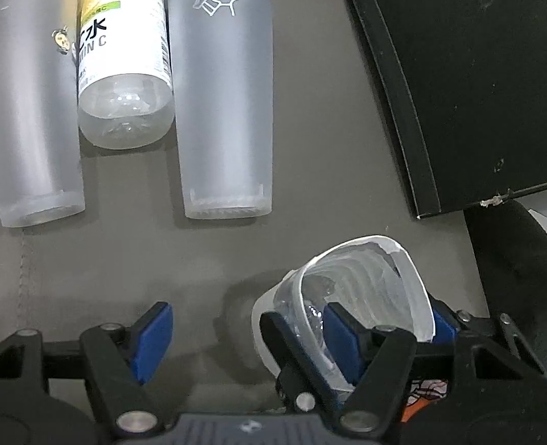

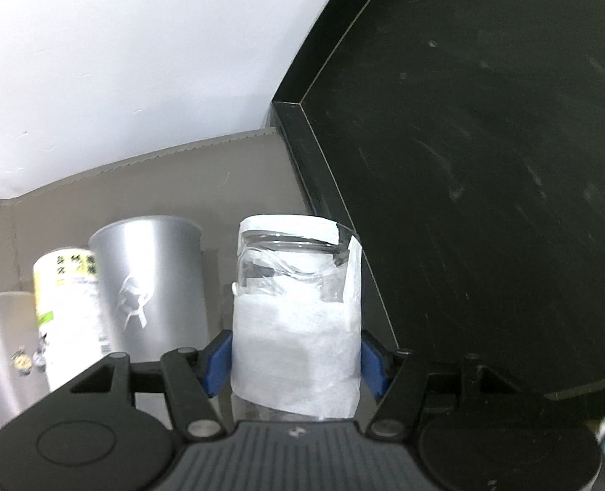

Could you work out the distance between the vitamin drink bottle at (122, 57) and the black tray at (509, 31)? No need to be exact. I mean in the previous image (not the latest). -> The direct distance between the vitamin drink bottle at (122, 57) and the black tray at (509, 31) works out to 0.28 metres.
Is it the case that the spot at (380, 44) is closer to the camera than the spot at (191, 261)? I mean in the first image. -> No
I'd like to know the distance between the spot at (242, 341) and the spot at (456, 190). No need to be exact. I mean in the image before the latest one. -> From the spot at (242, 341) to the spot at (456, 190) it is 0.20 metres.
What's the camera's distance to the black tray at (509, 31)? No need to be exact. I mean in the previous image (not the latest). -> The scene depth at the black tray at (509, 31) is 0.23 metres.
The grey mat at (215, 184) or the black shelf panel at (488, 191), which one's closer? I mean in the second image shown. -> Comparing the black shelf panel at (488, 191) and the grey mat at (215, 184), the smaller distance from the camera belongs to the black shelf panel.
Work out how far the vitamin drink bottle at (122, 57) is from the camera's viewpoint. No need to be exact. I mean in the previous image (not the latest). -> The distance between the lens and the vitamin drink bottle at (122, 57) is 0.20 metres.
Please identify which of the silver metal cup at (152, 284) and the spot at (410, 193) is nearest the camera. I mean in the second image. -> When the silver metal cup at (152, 284) and the spot at (410, 193) are compared by distance to the camera, the closer is the silver metal cup at (152, 284).
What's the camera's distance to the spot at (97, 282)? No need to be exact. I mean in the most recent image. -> The depth of the spot at (97, 282) is 0.19 metres.
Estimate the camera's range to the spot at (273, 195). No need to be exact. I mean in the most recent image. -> The depth of the spot at (273, 195) is 0.29 metres.
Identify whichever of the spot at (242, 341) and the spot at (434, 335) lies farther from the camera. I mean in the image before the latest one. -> When the spot at (242, 341) and the spot at (434, 335) are compared by camera distance, the farther is the spot at (242, 341).
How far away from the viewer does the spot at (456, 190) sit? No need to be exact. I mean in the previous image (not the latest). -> The distance between the lens and the spot at (456, 190) is 0.29 metres.
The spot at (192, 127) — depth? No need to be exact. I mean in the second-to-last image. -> Looking through the camera, the spot at (192, 127) is about 0.22 metres away.
